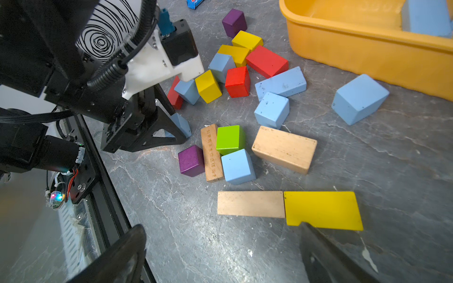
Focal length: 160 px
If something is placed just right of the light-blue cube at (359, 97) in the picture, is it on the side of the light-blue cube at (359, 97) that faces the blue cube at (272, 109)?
No
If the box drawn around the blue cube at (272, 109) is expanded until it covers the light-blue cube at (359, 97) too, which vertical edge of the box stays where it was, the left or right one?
Left
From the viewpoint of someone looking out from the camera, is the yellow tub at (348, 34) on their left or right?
Right
